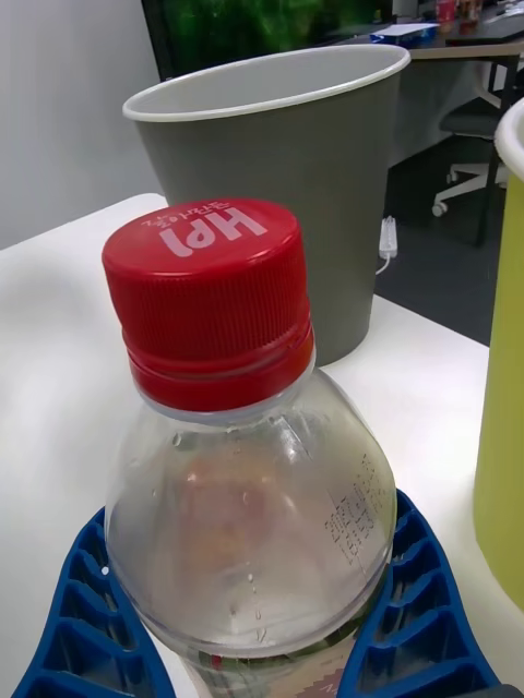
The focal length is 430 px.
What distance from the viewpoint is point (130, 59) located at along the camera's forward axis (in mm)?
1488

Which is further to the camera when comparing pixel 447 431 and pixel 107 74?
pixel 107 74

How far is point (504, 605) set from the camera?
235 millimetres

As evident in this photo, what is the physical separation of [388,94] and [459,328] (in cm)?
137.6

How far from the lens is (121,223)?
76.0 cm

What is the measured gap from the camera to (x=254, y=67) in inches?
15.46

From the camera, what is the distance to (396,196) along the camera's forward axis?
235.9 cm

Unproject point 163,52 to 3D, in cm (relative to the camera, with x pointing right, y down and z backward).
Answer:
(-26.8, -85.1, -120.4)

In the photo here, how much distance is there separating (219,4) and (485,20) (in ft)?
3.923

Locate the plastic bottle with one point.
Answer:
[217,283]

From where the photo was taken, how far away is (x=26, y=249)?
0.745 metres

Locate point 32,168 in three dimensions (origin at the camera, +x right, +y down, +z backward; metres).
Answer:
(-0.765, -0.625, -1.442)

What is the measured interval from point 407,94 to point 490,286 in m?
1.408

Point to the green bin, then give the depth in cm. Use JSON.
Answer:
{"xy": [504, 414], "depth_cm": 18.3}

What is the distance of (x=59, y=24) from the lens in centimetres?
132.6

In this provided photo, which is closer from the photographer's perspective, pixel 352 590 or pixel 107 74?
pixel 352 590

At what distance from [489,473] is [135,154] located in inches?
68.45

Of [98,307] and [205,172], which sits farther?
[98,307]

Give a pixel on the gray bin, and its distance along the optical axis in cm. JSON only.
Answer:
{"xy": [284, 184], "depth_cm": 27.4}

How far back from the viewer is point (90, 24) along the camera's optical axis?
137.6 cm
